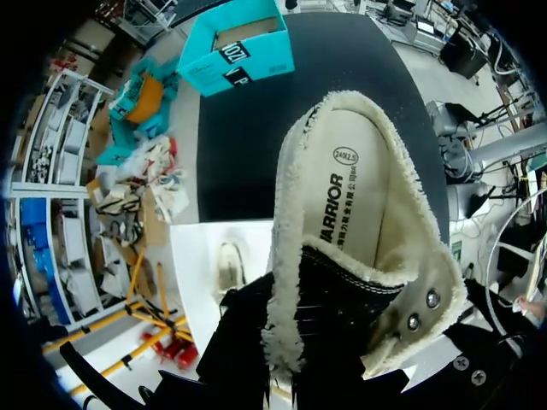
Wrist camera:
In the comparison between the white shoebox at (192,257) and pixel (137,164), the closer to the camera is the white shoebox at (192,257).
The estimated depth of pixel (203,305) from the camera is 37.8 centimeters.
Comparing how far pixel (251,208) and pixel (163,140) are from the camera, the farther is pixel (163,140).
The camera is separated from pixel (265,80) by 42.0 centimeters.
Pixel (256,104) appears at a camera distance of 42.5 centimeters.
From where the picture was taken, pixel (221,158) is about 44.3 centimeters away.
